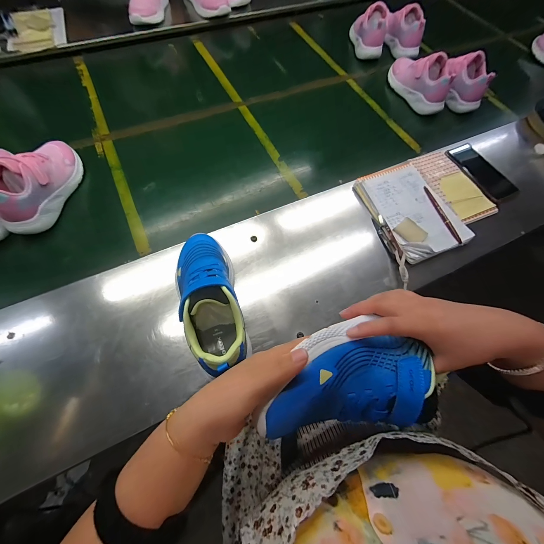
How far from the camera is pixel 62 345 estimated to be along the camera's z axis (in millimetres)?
373

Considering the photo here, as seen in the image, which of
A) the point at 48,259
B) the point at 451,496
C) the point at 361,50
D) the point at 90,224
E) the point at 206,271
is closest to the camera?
the point at 451,496

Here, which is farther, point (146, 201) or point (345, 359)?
point (146, 201)

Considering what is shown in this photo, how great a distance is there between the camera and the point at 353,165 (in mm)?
791

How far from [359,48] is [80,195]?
2.973ft

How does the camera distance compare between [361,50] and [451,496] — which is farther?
[361,50]

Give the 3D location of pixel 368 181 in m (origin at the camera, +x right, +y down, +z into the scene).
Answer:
(0.209, -0.194, 0.515)

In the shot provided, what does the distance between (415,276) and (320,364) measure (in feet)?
1.443

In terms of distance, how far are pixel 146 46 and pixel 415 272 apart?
3.807 feet

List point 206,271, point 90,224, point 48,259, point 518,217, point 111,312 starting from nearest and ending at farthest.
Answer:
point 206,271
point 111,312
point 48,259
point 90,224
point 518,217

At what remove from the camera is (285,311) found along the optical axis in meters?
0.404

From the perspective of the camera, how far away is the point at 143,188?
0.531m

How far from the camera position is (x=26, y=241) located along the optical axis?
1.527ft

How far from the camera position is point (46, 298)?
0.389 metres

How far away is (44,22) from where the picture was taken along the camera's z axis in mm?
701

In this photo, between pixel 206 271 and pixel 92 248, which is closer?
pixel 206 271

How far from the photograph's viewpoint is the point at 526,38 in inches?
35.79

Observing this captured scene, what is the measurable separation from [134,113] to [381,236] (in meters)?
1.122

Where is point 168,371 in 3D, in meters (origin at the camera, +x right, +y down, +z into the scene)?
(-0.155, 0.149, 0.357)

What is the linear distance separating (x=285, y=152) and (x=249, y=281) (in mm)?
748

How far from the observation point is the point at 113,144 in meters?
0.578

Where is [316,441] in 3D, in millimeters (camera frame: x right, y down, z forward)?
(65, 246, 347)

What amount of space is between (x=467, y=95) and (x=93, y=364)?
3.397ft
